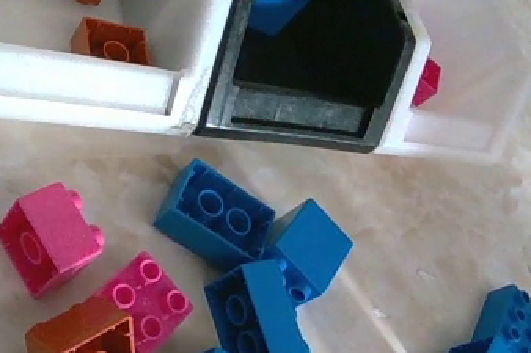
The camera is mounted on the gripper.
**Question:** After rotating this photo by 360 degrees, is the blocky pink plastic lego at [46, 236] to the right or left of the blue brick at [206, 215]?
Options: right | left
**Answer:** left

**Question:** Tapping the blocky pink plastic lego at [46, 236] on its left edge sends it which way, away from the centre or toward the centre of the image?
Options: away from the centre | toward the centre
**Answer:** toward the centre

